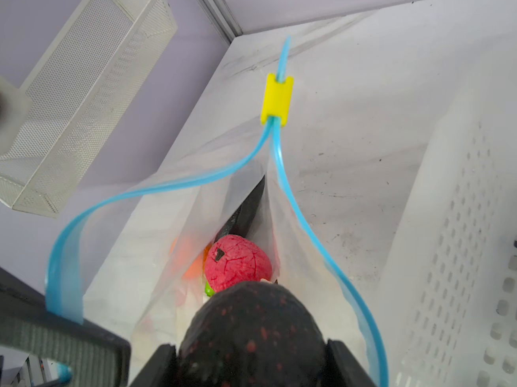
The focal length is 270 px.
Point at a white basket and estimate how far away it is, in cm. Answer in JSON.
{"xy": [32, 181], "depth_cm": 31.5}
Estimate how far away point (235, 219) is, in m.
0.339
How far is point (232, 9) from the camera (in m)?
0.574
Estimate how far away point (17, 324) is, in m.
0.085
